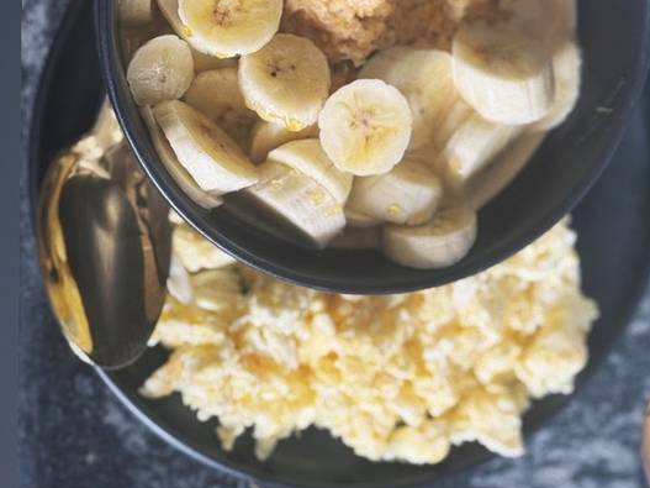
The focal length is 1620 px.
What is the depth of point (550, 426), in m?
0.512
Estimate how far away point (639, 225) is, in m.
0.505
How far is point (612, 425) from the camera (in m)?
0.514
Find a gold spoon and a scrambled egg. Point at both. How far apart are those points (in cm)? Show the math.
Gold spoon: pixel (101, 164), depth: about 47.4 cm
Scrambled egg: pixel (375, 352), depth: about 48.0 cm
Gap in the image plane: about 9.7 cm
Depth gap = 48.0 - 47.4 = 0.6 cm
Straight-line distance = sqrt(gap in the image plane^2 + depth gap^2) = sqrt(9.7^2 + 0.6^2) = 9.7 cm
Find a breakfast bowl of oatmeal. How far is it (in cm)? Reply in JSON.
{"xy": [376, 5], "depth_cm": 44.1}
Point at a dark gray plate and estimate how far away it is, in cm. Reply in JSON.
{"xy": [316, 452], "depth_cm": 49.2}
